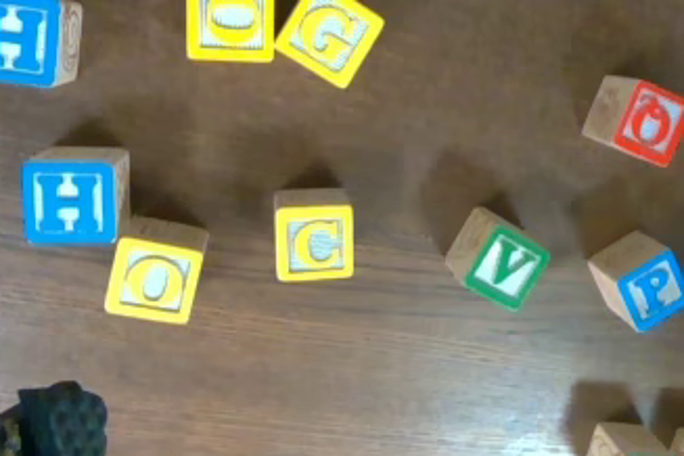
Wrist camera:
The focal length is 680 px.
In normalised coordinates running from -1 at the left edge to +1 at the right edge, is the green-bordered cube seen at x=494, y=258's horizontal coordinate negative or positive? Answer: positive
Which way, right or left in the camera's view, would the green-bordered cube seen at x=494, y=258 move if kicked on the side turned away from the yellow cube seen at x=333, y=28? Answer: left
